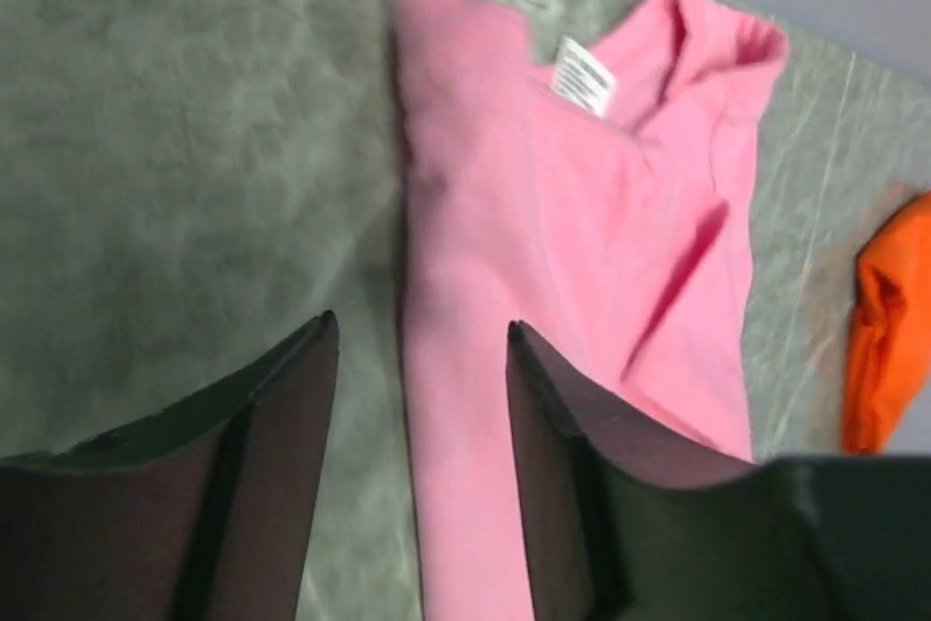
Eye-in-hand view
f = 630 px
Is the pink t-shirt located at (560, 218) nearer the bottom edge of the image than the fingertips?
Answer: no
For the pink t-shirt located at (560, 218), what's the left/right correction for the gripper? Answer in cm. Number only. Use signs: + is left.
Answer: -4.7
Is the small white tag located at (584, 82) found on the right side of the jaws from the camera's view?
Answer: yes
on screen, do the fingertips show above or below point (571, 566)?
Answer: above
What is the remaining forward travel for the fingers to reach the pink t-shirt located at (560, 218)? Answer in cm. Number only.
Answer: 7.6
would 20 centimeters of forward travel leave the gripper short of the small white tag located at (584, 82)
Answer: no
